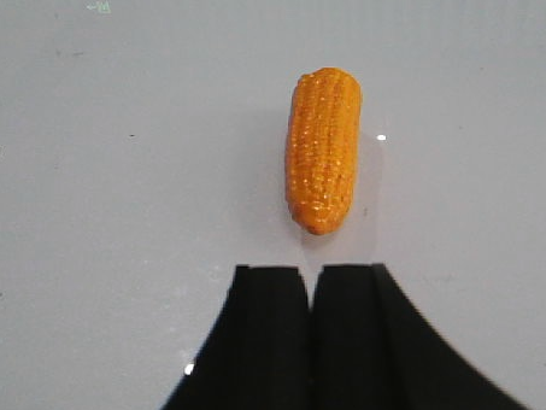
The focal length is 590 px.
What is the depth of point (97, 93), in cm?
48.3
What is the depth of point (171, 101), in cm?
46.5
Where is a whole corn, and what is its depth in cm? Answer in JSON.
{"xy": [323, 150], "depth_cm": 33.1}
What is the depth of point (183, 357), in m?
0.28
